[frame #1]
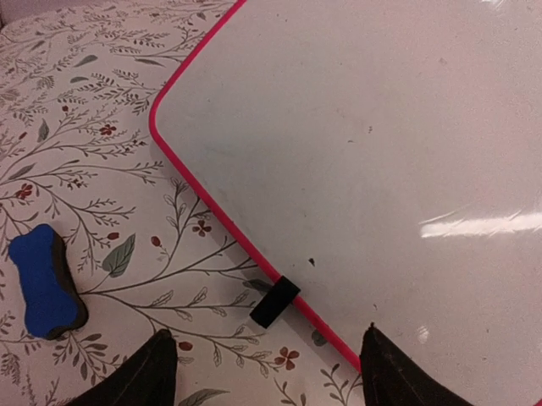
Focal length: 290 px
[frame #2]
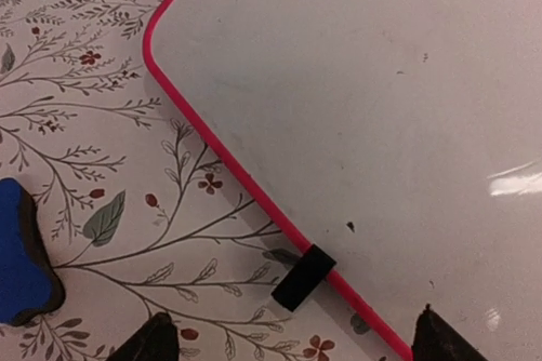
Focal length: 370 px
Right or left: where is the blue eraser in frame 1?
left
